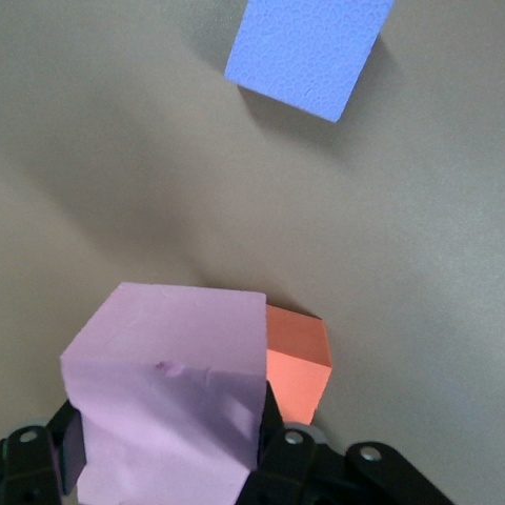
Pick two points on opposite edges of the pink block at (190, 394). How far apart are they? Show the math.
True span ≈ 6.1 cm
Opposite edges: (67, 394), (264, 394)
Span in pixels = 264 - 67 = 197 px
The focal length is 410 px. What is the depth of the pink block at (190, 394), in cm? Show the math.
Distance from the camera = focal length × true span / span in pixels = 410 × 6.1 / 197 = 12.7 cm
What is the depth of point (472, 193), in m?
0.242
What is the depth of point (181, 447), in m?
0.124
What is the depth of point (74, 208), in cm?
29.8
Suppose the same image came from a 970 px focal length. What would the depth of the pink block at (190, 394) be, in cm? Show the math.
Distance from the camera = focal length × true span / span in pixels = 970 × 6.1 / 197 = 30.0 cm
